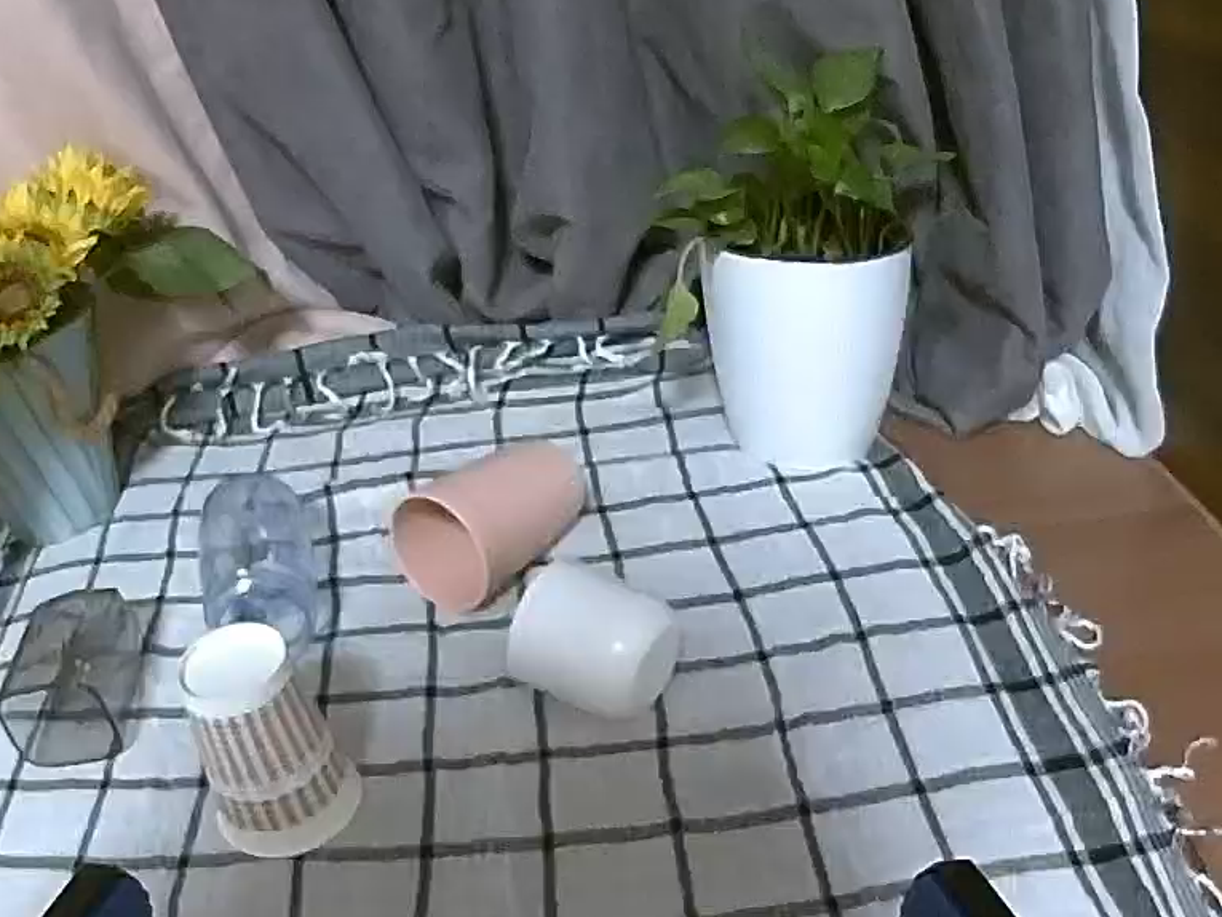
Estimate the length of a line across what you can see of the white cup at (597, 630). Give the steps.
True size: about 6.3 cm
Opposite edges: (567, 703), (619, 579)
Size in pixels = sqrt((619 - 567)^2 + (703 - 579)^2) = 134 px
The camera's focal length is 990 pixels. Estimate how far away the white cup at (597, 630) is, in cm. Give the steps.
Distance from the camera = focal length * true size / size in pixels = 990 * 6.3 / 134 = 46.5 cm
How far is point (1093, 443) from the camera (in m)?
0.64
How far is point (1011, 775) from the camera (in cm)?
41.5
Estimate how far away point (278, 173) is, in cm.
71.4
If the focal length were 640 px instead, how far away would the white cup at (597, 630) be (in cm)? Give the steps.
Distance from the camera = focal length * true size / size in pixels = 640 * 6.3 / 134 = 30.1 cm
